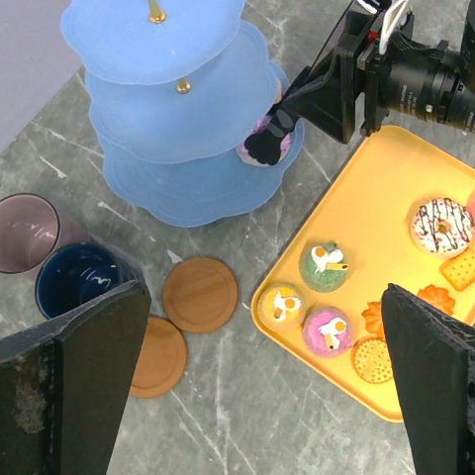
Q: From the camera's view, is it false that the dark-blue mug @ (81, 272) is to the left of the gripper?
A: no
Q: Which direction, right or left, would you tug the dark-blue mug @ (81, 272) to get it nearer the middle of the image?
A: right
